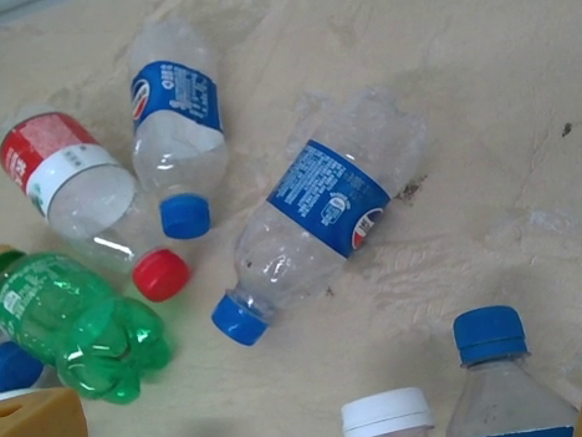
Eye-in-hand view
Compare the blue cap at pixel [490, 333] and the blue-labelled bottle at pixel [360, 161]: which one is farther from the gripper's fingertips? blue-labelled bottle
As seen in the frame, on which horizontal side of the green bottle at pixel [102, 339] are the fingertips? right
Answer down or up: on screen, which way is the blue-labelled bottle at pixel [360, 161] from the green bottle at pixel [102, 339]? up
